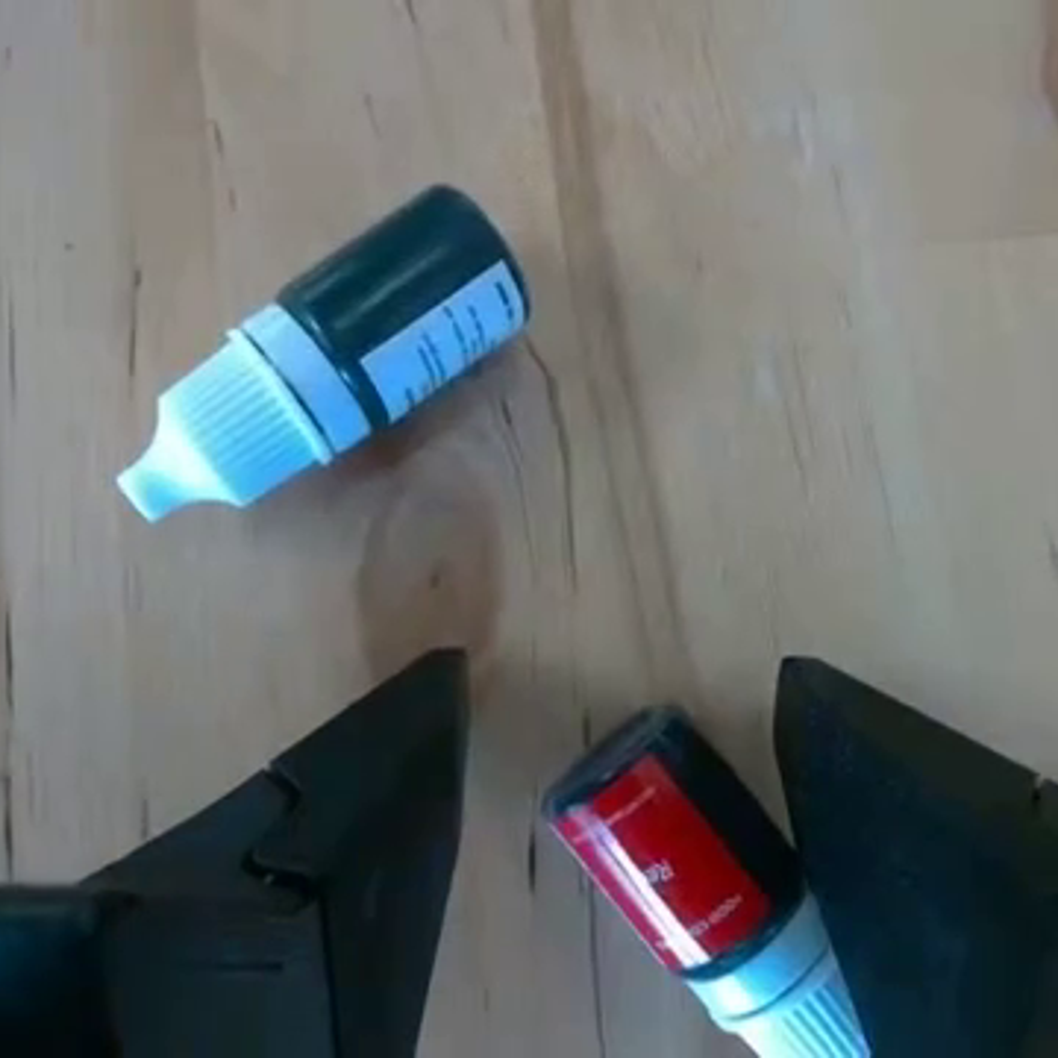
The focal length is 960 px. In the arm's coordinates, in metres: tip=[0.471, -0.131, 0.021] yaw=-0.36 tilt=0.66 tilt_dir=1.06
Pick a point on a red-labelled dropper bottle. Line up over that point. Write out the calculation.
Red-labelled dropper bottle: pixel (671, 862)
Spot straight below the gripper: (641, 702)
Offset right in the image: about 0.000 m
Offset up in the image: about -0.017 m
Image right, in the arm's axes = (cos(yaw), sin(yaw)) = (cos(-0.36), sin(-0.36)) = (0.936, -0.352)
Image up, in the arm's axes = (-sin(yaw), cos(yaw)) = (0.352, 0.936)
Move = offset right * image right + offset up * image up = 0.000 * (0.936, -0.352) + (-0.017) * (0.352, 0.936) = (-0.006, -0.016) m
Goal = tip + move = (0.471, -0.131) + (-0.006, -0.016) = (0.465, -0.147) m
Length of the move = sqrt((-0.006)^2 + (-0.016)^2) = 0.017 m
Already lined up (within 0.02 m)? 0.017 < 0.02, so yes
